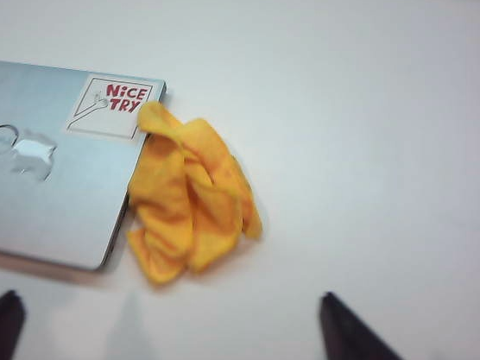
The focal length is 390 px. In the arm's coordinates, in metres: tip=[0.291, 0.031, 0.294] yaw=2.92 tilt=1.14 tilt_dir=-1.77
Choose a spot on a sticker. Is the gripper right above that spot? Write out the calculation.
Sticker: pixel (113, 105)
Going straight down, the gripper lands: below the image
Gap right in the image: about -0.119 m
Gap up in the image: about 0.272 m
Image right, in the arm's axes = (cos(yaw), sin(yaw)) = (cos(2.92), sin(2.92)) = (-0.976, 0.220)
Image up, in the arm's axes = (-sin(yaw), cos(yaw)) = (-0.220, -0.976)
Move = gap right * image right + gap up * image up = -0.119 * (-0.976, 0.220) + 0.272 * (-0.220, -0.976) = (0.056, -0.292) m
New position = tip + move = (0.291, 0.031) + (0.056, -0.292) = (0.347, -0.261) m
Distance to move = sqrt(0.056^2 + (-0.292)^2) = 0.297 m
Lined up (within 0.02 m)? 0.297 >= 0.02, so no
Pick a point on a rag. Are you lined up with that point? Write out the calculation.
Rag: pixel (186, 203)
Going straight down, the gripper lands: below the image
Gap right in the image: about -0.025 m
Gap up in the image: about 0.140 m
Image right, in the arm's axes = (cos(yaw), sin(yaw)) = (cos(2.92), sin(2.92)) = (-0.976, 0.220)
Image up, in the arm's axes = (-sin(yaw), cos(yaw)) = (-0.220, -0.976)
Move = gap right * image right + gap up * image up = -0.025 * (-0.976, 0.220) + 0.140 * (-0.220, -0.976) = (-0.006, -0.142) m
New position = tip + move = (0.291, 0.031) + (-0.006, -0.142) = (0.285, -0.111) m
Distance to move = sqrt((-0.006)^2 + (-0.142)^2) = 0.142 m
Lined up (within 0.02 m)? 0.142 >= 0.02, so no
